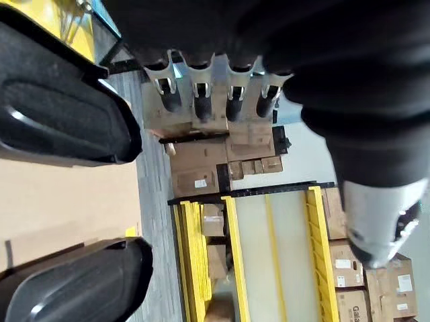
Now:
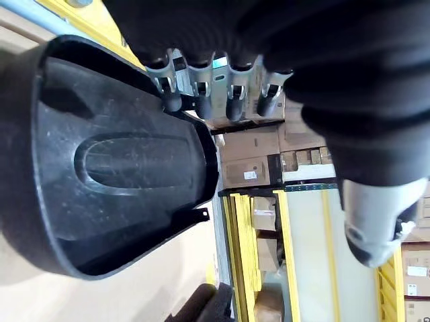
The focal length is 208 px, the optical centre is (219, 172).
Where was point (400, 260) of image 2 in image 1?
[329, 255]
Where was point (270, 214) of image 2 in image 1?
[219, 220]
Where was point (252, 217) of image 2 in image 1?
[202, 224]
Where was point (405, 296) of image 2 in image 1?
[336, 288]
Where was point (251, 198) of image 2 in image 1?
[201, 205]
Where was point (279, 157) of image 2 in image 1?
[227, 166]
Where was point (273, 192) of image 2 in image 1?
[222, 198]
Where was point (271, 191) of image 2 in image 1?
[220, 197]
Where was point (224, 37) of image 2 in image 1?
on the gripper
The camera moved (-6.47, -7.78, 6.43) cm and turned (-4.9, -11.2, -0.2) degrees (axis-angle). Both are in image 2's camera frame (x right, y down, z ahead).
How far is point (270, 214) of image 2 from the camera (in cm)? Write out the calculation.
In image 1: (219, 220)
Lens distortion: small
Without the rotation = (219, 220) rotated by (4.9, 11.2, 0.2) degrees = (260, 202)
Parallax in y = 202 − 214 = -12 px
Pixels from centre = 202 − 172 = 30 px
Depth = (focal length × move down − pixels from centre × move ahead) ÷ parallax = (208 × (-7.78) − 30 × 6.43) ÷ (-12) = (-1618.24 − 192.9) ÷ (-12) = -1811.14 ÷ (-12) = 150.9 cm
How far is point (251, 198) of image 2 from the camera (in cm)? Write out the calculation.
In image 1: (201, 205)
Lens distortion: small
Without the rotation = (201, 205) rotated by (4.9, 11.2, 0.2) degrees = (242, 187)
Parallax in y = 187 − 198 = -11 px
Pixels from centre = 187 − 172 = 15 px
Depth = (focal length × move down − pixels from centre × move ahead) ÷ parallax = (208 × (-7.78) − 15 × 6.43) ÷ (-11) = (-1618.24 − 96.45) ÷ (-11) = -1714.69 ÷ (-11) = 155.9 cm
